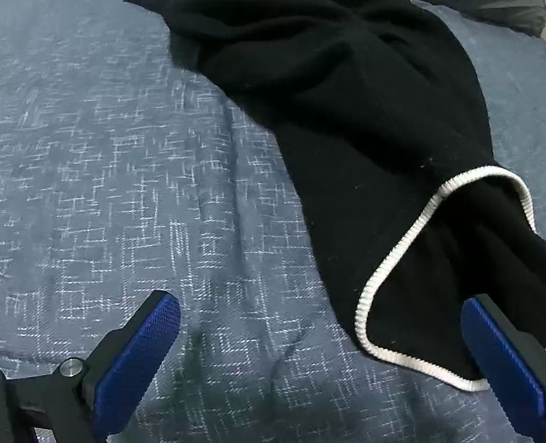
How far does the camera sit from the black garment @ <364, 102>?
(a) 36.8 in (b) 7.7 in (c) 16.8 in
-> b
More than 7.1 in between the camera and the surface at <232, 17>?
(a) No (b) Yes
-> b
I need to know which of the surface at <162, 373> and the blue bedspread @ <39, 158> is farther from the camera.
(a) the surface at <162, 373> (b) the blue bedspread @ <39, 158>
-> b
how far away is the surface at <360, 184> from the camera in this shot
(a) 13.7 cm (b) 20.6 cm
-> b
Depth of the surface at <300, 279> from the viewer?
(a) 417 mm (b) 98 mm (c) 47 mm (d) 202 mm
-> d
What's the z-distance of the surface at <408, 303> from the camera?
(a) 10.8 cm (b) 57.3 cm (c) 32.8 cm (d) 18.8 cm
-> d
